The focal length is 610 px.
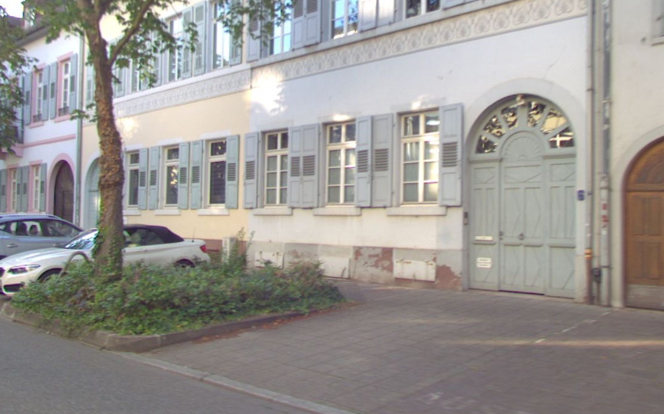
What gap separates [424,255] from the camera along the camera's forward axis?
12.4 meters

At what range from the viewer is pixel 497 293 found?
11.2 m

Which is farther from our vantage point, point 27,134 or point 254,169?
point 27,134

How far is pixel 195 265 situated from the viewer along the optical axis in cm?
1250

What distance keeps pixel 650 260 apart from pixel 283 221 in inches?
330

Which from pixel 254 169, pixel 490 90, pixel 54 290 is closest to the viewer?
pixel 54 290

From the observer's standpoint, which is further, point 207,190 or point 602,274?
point 207,190

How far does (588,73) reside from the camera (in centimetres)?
1022

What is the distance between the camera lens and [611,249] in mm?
9867

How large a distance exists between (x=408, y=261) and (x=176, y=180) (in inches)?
364

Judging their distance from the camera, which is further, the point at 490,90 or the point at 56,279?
the point at 490,90

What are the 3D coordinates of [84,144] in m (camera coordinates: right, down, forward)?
(-9.36, -2.33, 23.03)

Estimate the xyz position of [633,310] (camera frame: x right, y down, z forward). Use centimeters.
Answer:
(453, 152, 925)

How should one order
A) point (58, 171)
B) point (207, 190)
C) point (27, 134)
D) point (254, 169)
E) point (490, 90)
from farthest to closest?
point (27, 134) → point (58, 171) → point (207, 190) → point (254, 169) → point (490, 90)

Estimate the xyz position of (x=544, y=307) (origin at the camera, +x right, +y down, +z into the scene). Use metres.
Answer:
(3.34, 1.54, 9.69)

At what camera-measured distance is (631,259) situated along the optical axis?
9939mm

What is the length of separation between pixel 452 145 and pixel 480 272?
96.8 inches

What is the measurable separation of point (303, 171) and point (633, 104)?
7436 millimetres

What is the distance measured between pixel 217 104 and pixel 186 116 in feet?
5.09

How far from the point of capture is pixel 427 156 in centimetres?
1275

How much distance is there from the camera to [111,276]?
959 cm

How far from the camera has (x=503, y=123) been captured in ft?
37.8

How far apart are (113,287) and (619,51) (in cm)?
888
